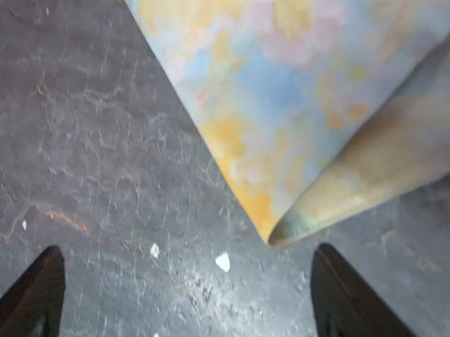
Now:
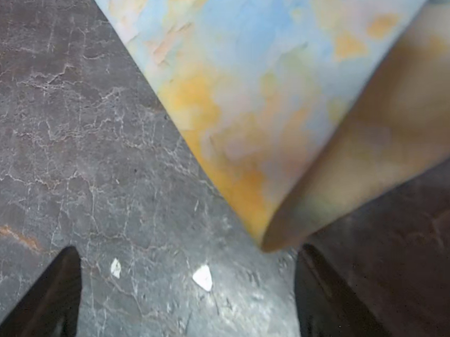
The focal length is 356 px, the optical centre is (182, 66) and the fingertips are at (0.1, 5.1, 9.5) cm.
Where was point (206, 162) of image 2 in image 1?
[232, 182]
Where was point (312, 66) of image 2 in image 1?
[311, 129]
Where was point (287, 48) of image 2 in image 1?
[295, 113]
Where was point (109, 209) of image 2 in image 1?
[151, 206]
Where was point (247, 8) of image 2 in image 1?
[270, 79]
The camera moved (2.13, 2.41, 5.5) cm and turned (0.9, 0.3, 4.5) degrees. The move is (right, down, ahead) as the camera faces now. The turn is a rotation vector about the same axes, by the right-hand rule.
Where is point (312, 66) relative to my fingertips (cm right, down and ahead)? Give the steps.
In image 1: (311, 129)
Lens distortion: small, but non-square pixels can throw off triangulation
Depth ≈ 10.0 cm
Right of the camera = (x - centre x) * depth / focal length = (312 - 182) * 10.0 / 356 = 3.7 cm
Down from the camera = (y - centre y) * depth / focal length = (66 - 66) * 10.0 / 356 = 0.0 cm
From the fingertips = (right, down, depth) - fingertips = (3.7, 0.0, 10.0) - (0.1, 5.1, 9.5) = (3.6, -5.1, 0.5) cm
If I closed now, would that point be between the fingertips? no
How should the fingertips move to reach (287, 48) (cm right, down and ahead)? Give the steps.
In image 1: (295, 113)
Lens distortion: small, but non-square pixels can throw off triangulation
Depth ≈ 10.5 cm
Right of the camera = (x - centre x) * depth / focal length = (287 - 182) * 10.5 / 356 = 3.1 cm
Down from the camera = (y - centre y) * depth / focal length = (48 - 66) * 10.5 / 356 = -0.5 cm
From the fingertips = (right, down, depth) - fingertips = (3.1, -0.5, 10.5) - (0.1, 5.1, 9.5) = (3.0, -5.6, 1.0) cm
If I closed now, would that point be between the fingertips? no
